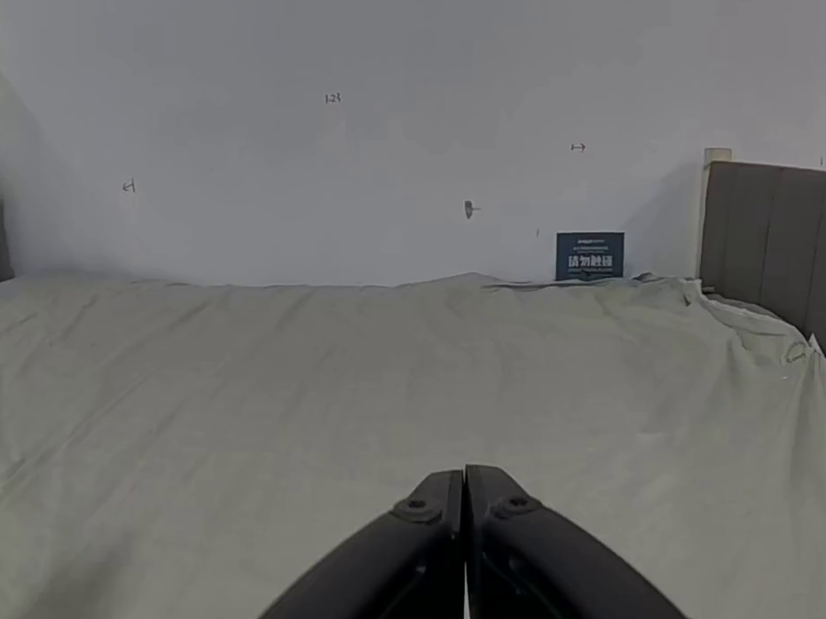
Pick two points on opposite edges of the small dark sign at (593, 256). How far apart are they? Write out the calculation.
Physical span ≈ 17.6 cm
Edges: (556, 256), (623, 256)
Apparent span = 623 - 556 = 67 px
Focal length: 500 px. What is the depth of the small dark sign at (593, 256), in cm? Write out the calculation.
Distance = focal length × physical span / apparent span = 500 × 17.6 / 67 = 131.3 cm
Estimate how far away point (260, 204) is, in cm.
123.5
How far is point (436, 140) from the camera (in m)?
1.207
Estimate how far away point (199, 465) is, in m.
0.465
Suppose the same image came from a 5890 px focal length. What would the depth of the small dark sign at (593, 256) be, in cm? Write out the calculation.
Distance = focal length × physical span / apparent span = 5890 × 17.6 / 67 = 1547.2 cm
